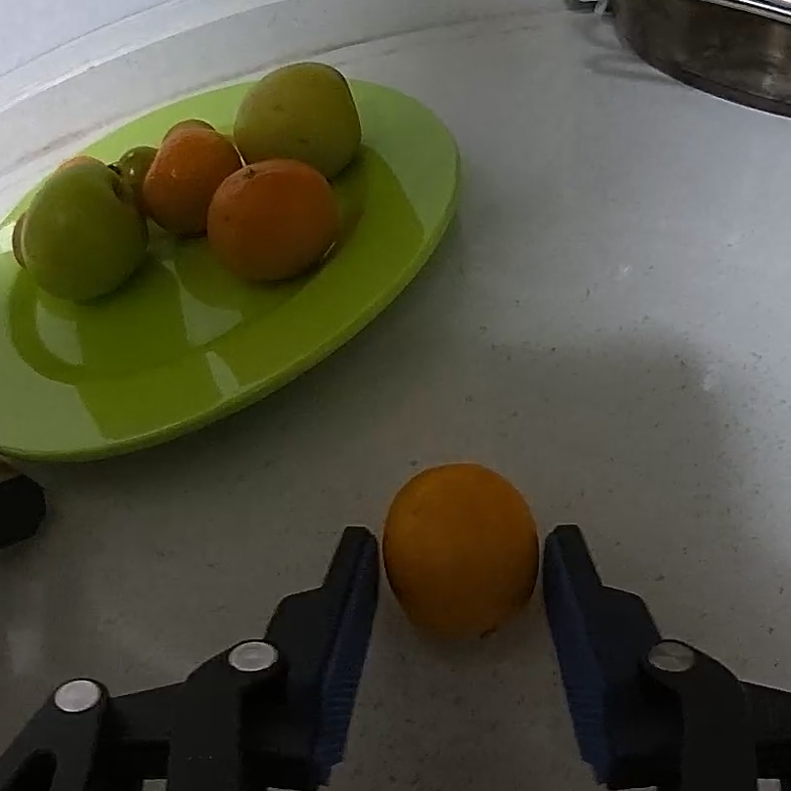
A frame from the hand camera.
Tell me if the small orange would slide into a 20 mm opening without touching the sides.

no

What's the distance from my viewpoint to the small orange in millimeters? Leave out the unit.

106

